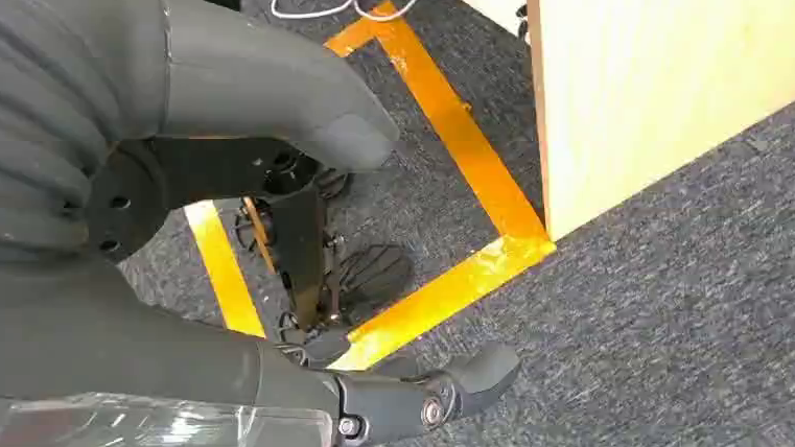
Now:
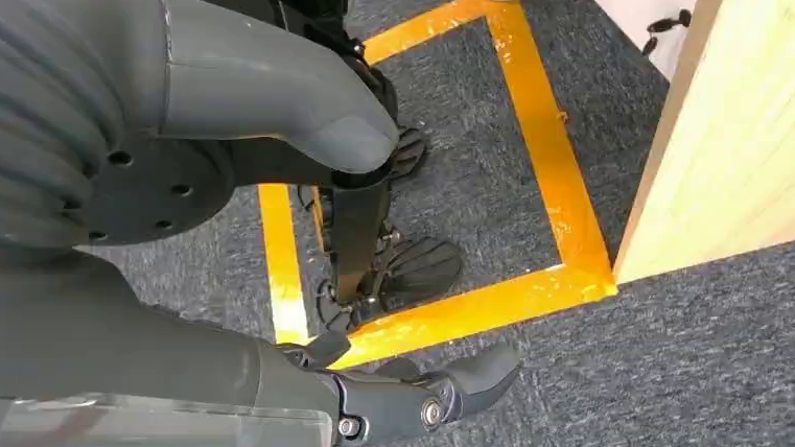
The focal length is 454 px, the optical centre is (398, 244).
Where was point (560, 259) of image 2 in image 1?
[498, 233]
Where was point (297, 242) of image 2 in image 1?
[248, 286]
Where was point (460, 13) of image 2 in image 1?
[352, 39]
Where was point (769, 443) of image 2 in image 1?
[717, 342]
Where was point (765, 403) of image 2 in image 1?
[704, 308]
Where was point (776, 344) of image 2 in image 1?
[698, 255]
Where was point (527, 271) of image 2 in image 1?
[471, 251]
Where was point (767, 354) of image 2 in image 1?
[693, 266]
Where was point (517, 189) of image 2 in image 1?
[444, 181]
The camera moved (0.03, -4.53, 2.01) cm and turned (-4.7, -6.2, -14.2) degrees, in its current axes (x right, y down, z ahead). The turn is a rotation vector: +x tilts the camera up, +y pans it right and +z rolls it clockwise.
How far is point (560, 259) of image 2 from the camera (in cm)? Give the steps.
Match in image 1: (498, 233)
Lens distortion: small
With the camera's turn undone = (498, 233) rotated by (4.7, 6.2, 14.2) degrees = (555, 227)
Parallax in y = 227 − 259 = -32 px
Pixels from centre = 227 − 244 = -17 px
Depth = (focal length × move down − pixels from centre × move ahead) ÷ parallax = (454 × (-4.53) − (-17) × 2.01) ÷ (-32) = (-2056.62 − (-34.17)) ÷ (-32) = -2022.45 ÷ (-32) = 63.2 cm
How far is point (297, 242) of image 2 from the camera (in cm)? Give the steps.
Match in image 1: (248, 286)
Lens distortion: small
With the camera's turn undone = (248, 286) rotated by (4.7, 6.2, 14.2) degrees = (300, 217)
Parallax in y = 217 − 242 = -25 px
Pixels from centre = 217 − 244 = -27 px
Depth = (focal length × move down − pixels from centre × move ahead) ÷ parallax = (454 × (-4.53) − (-27) × 2.01) ÷ (-25) = (-2056.62 − (-54.27)) ÷ (-25) = -2002.35 ÷ (-25) = 80.1 cm
